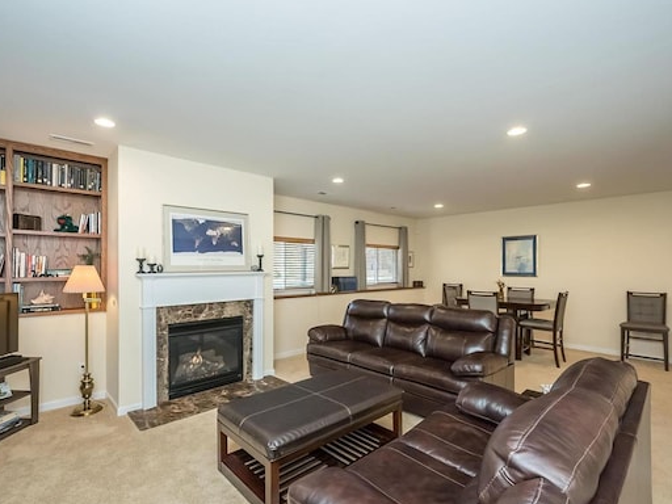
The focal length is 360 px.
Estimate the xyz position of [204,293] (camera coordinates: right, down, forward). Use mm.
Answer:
(-1419, 446, 3741)

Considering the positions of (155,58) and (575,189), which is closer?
(155,58)

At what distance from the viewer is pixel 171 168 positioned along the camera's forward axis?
354 cm

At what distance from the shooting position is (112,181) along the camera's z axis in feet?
11.2

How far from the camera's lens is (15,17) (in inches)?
61.5

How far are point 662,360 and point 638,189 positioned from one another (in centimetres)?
241

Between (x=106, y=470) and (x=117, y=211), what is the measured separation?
2.14 metres

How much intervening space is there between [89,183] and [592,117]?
14.6 feet

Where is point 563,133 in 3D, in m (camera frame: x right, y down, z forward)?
(1.85, -0.97, 3.07)

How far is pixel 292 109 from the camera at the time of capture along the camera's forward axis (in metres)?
2.55

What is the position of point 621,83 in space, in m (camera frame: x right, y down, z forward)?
(1.71, -1.01, 2.28)

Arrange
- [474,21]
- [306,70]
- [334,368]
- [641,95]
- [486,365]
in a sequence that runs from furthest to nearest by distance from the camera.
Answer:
[334,368] > [486,365] > [641,95] > [306,70] > [474,21]

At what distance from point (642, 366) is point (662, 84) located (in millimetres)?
4192

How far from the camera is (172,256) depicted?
11.8 feet

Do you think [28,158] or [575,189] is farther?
[575,189]

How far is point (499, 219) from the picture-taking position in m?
6.83

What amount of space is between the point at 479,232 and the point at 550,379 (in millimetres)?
3389

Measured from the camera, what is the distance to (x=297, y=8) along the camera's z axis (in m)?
1.56

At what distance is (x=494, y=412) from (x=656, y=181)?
4.46 m

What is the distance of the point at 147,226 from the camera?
3.39m

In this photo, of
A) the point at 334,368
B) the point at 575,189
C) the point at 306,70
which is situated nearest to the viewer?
the point at 306,70

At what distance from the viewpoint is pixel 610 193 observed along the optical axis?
5.39m

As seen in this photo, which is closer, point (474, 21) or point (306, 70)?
point (474, 21)
